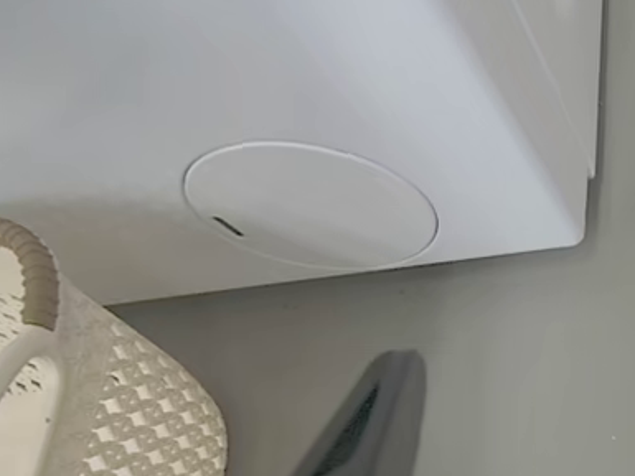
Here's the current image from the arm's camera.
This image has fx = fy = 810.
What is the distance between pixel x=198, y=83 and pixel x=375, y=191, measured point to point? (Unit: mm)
Best guess: 80mm.
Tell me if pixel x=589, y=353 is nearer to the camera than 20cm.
nope
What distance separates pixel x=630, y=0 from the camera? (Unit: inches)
That's 16.6in.
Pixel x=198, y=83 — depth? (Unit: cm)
Somewhere near 29.3cm.
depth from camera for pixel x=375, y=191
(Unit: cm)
It's roughly 33.3cm from the lens.
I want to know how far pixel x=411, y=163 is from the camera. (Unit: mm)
I'd estimate 311mm.
